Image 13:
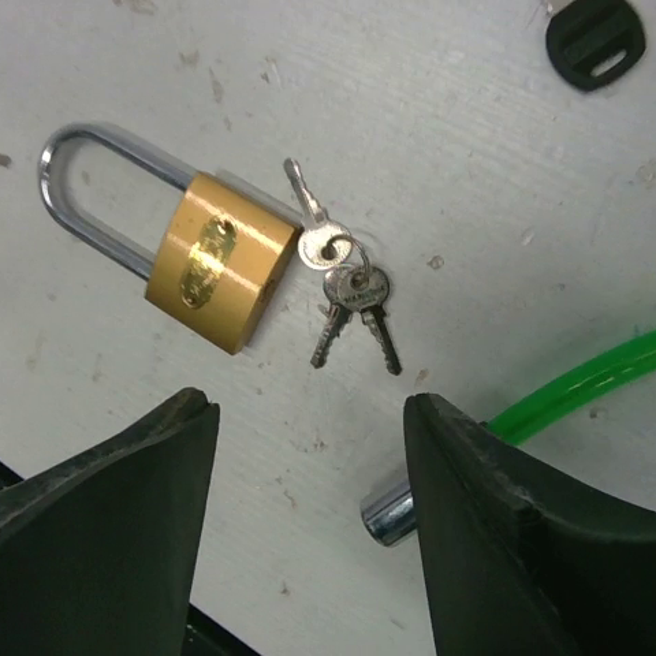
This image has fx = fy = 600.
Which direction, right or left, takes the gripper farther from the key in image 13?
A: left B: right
A
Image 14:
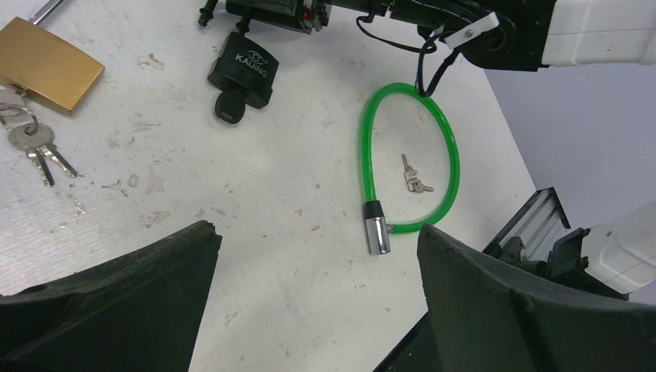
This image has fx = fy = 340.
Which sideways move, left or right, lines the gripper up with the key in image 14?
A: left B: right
A
